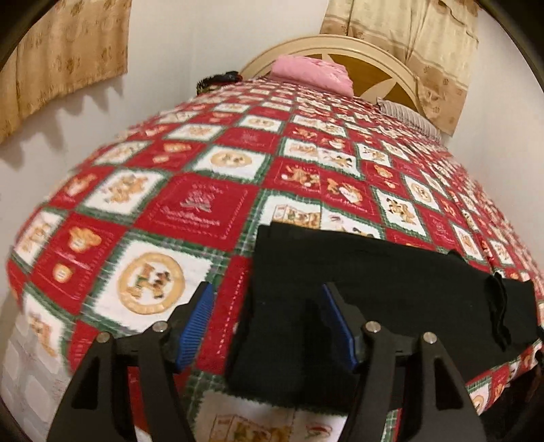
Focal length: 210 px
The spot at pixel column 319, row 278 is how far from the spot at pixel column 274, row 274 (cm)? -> Around 3.4 centimetres
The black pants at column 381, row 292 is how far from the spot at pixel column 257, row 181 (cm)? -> Around 17.5 centimetres
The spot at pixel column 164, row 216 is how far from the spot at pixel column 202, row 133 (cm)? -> Around 21.2 centimetres
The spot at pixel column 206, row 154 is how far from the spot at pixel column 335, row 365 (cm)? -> Around 27.5 centimetres
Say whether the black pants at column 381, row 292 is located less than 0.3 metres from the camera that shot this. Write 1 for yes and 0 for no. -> 1
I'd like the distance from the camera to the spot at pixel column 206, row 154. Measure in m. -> Around 0.263 metres
